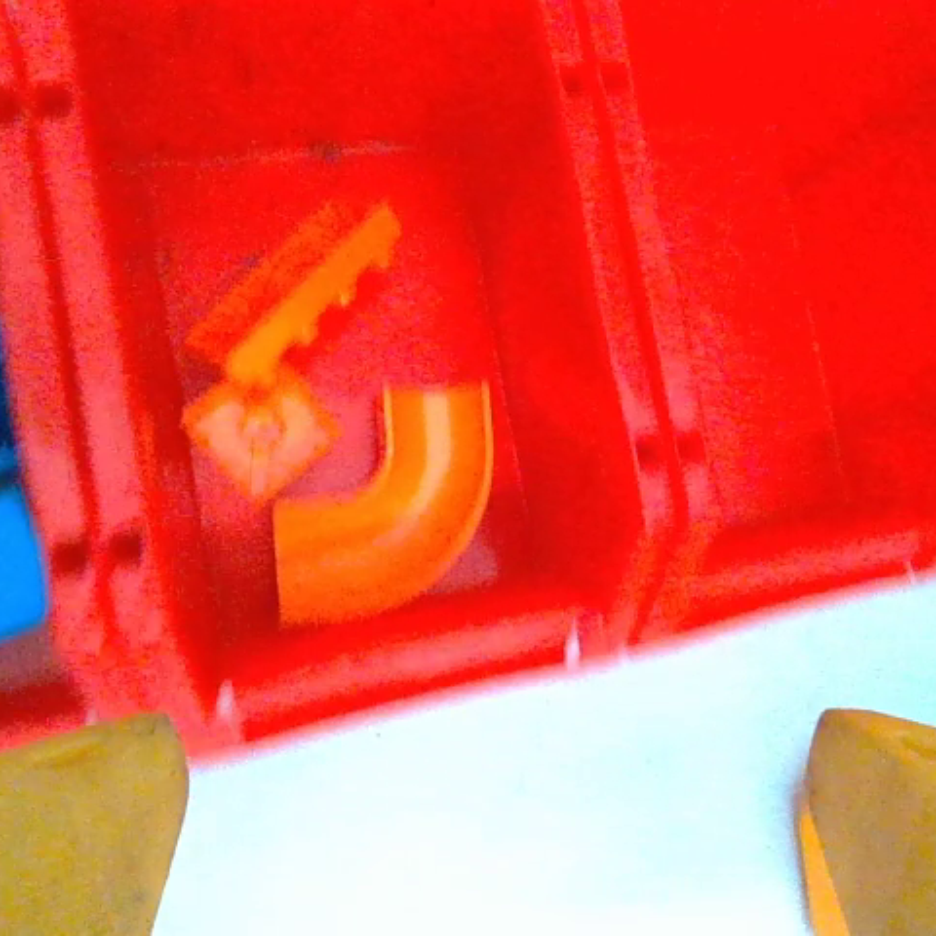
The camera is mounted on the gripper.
Which way should the small orange cube at (256, 439) slide to reach the farther side edge of the photo, right or left?
A. left
B. right
Answer:
B
To slide the small orange cube at (256, 439) to the horizontal centre of the photo, which way should it move, right or left?
A. right
B. left
Answer:
A
